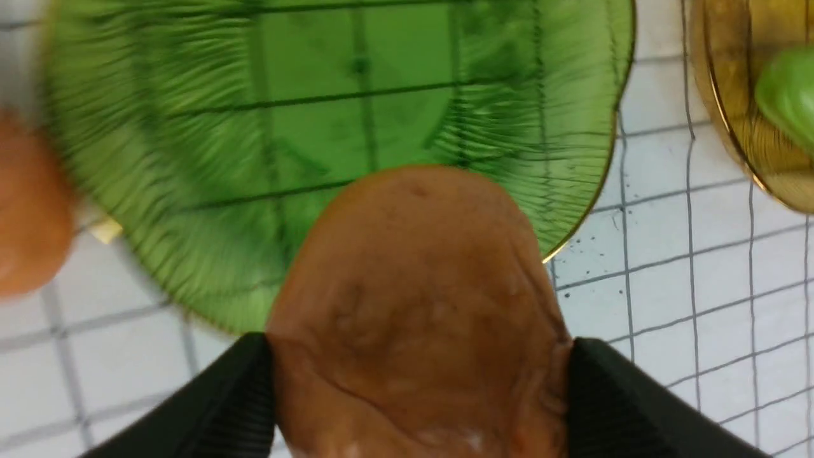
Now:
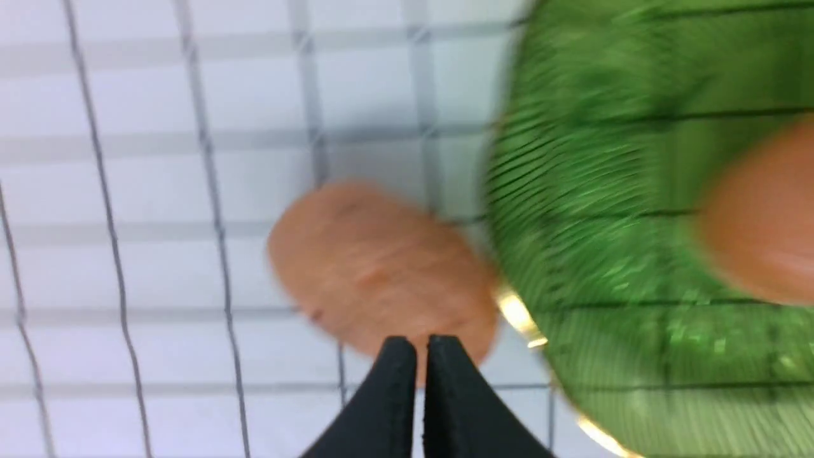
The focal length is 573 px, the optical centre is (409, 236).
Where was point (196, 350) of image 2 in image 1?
out of view
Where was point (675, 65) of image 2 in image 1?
out of view
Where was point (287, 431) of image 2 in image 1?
out of view
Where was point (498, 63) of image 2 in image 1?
out of view
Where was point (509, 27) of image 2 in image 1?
out of view
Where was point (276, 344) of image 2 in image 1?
out of view
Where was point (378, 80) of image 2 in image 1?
out of view
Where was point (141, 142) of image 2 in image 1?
out of view
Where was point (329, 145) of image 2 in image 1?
out of view
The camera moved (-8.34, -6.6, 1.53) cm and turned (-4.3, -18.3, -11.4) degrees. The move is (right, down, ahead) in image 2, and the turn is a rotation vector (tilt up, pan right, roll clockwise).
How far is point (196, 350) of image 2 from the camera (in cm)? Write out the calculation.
Same point in image 1: out of view, so can't triangulate
Estimated depth ≈ 26.4 cm
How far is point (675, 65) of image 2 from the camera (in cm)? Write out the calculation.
Same point in image 1: out of view, so can't triangulate
Estimated depth ≈ 22.4 cm
